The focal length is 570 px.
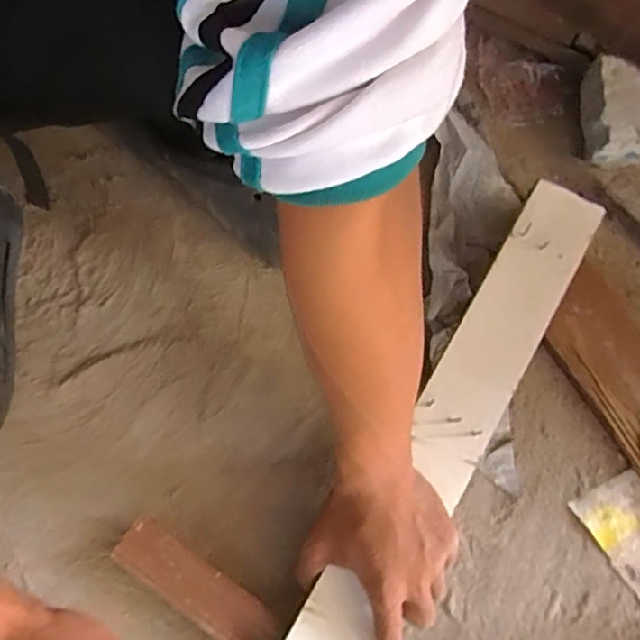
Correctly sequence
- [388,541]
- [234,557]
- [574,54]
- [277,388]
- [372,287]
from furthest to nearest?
1. [574,54]
2. [277,388]
3. [234,557]
4. [388,541]
5. [372,287]

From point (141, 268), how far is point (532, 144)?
0.429 m

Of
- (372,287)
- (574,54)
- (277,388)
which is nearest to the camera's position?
(372,287)

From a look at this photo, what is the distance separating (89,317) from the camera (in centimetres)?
53.2

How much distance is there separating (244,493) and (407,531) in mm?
149

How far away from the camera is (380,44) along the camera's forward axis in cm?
17.7

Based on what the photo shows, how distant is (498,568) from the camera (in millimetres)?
490

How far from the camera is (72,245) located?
557 mm

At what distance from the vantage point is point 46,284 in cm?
54.3

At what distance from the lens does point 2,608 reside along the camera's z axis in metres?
0.261

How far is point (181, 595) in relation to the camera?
451mm

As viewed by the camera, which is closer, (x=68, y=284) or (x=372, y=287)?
(x=372, y=287)

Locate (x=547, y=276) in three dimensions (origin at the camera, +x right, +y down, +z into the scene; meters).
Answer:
(0.201, -0.039, 0.511)

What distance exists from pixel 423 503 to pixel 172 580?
0.208 meters

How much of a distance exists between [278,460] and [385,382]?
8.94 inches

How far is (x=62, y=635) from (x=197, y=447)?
0.796 ft

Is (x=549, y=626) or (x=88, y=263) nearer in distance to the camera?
(x=549, y=626)

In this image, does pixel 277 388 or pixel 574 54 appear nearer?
pixel 277 388

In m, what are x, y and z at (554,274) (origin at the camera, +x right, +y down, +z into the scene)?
(0.207, -0.040, 0.511)

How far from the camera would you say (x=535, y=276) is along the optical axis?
20.06 inches

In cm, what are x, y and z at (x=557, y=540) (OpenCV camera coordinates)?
(20.4, 19.0, 49.9)

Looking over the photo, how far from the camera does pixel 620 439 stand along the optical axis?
0.522 metres

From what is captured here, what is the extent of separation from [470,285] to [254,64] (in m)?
0.411
